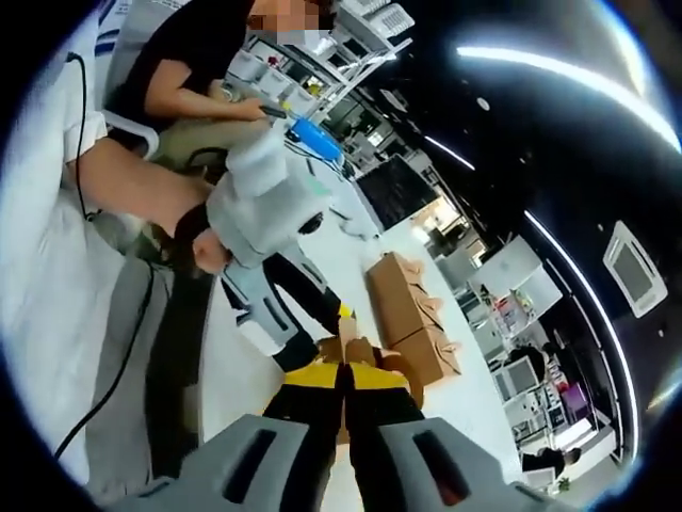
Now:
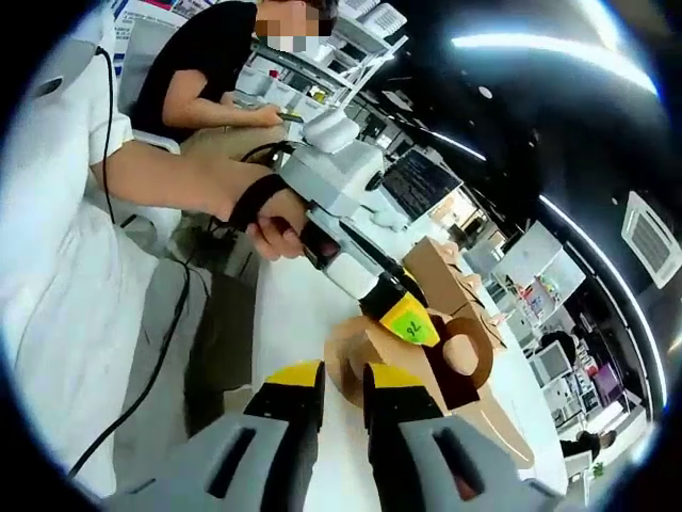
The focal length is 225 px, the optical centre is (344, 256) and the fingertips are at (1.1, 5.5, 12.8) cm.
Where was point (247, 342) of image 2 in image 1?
[197, 354]
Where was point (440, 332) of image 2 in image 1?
[379, 364]
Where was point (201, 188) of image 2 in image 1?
[153, 201]
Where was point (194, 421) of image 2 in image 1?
[155, 416]
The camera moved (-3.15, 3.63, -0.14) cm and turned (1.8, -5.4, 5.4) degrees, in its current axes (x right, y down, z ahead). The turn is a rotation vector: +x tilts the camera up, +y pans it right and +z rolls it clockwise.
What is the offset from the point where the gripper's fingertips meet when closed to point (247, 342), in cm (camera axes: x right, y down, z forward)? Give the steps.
Same point in image 1: (197, 354)
Lens distortion: too large to triangulate
Estimated depth ≈ 29.1 cm
Right of the camera ≈ -14.1 cm
Down from the camera ≈ 12.6 cm
From the fingertips = (right, down, depth) - fingertips = (-14.1, 12.6, 29.1) - (1.1, 5.5, 12.8) = (-15.2, 7.1, 16.3) cm
Would the fingertips close on that exact spot? no
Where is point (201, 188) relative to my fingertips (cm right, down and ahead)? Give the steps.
Same point in image 1: (153, 201)
Lens distortion: too large to triangulate
Estimated depth ≈ 17.4 cm
Right of the camera ≈ -13.4 cm
Down from the camera ≈ -6.4 cm
From the fingertips = (right, down, depth) - fingertips = (-13.4, -6.4, 17.4) - (1.1, 5.5, 12.8) = (-14.5, -11.9, 4.6) cm
Would the fingertips close on that exact spot? no
